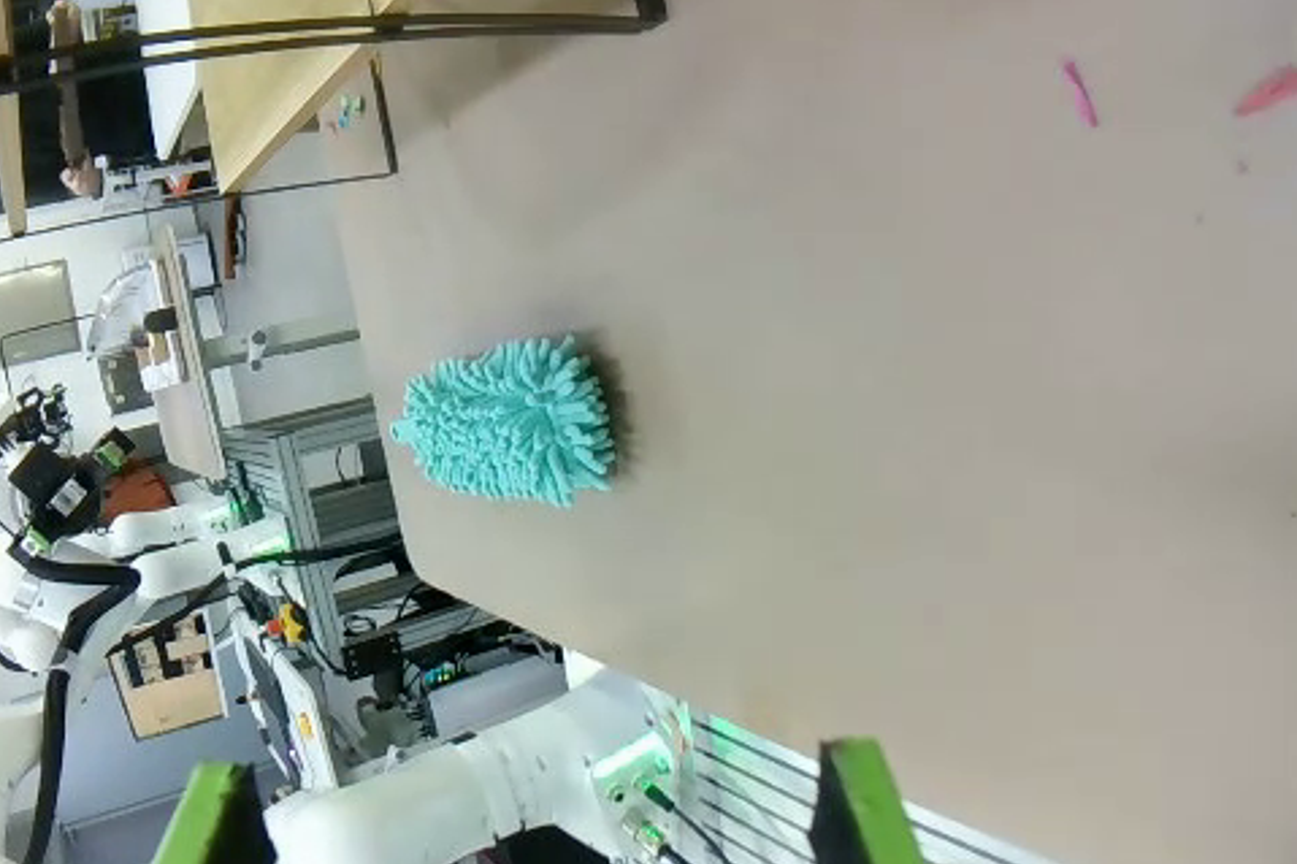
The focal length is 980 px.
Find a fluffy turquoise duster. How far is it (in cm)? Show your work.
Pixel: (507, 421)
Edge pixels: (487, 354), (511, 495)
Size in pixels = √((511 − 487)² + (495 − 354)²) = 143 px
True size ≈ 10.3 cm
Distance from the camera = focal length × true size ÷ size in pixels = 980 × 10.3 ÷ 143 = 70.6 cm
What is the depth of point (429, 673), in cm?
267.8
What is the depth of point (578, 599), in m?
0.74
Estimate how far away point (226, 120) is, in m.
0.71
